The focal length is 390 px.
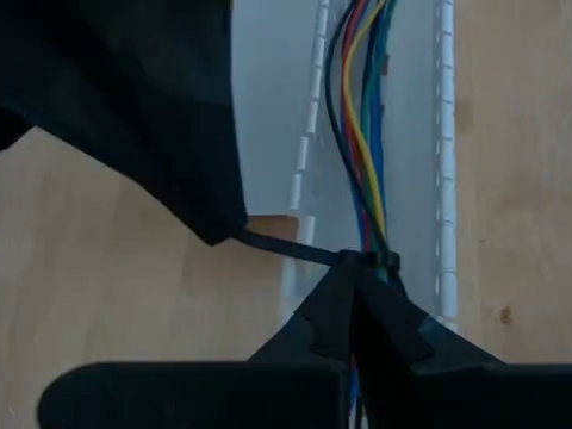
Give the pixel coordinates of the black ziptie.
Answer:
(291, 247)

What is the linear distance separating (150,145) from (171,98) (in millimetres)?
14

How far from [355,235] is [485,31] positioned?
0.123 m

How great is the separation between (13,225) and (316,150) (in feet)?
0.550

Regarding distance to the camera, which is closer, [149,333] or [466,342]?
[466,342]

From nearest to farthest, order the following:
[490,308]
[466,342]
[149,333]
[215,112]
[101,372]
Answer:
1. [101,372]
2. [466,342]
3. [215,112]
4. [490,308]
5. [149,333]

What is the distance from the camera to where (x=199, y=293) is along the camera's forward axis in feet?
0.587

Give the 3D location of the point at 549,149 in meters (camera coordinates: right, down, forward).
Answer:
(0.116, -0.028, 0.162)

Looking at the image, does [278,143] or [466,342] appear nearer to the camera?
[466,342]

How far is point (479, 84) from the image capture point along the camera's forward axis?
0.179 meters

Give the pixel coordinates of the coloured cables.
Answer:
(368, 130)

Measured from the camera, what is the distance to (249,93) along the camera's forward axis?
0.660ft

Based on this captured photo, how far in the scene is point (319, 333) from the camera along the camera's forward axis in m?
0.068

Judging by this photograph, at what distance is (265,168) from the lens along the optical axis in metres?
0.185

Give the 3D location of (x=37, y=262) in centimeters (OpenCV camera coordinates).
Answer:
(-12.6, 2.5, 20.5)

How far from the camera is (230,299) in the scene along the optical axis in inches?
6.88

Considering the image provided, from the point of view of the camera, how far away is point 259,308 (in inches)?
6.71

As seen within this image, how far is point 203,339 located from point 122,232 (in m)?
0.069

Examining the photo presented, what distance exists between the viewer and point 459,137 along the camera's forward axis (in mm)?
173
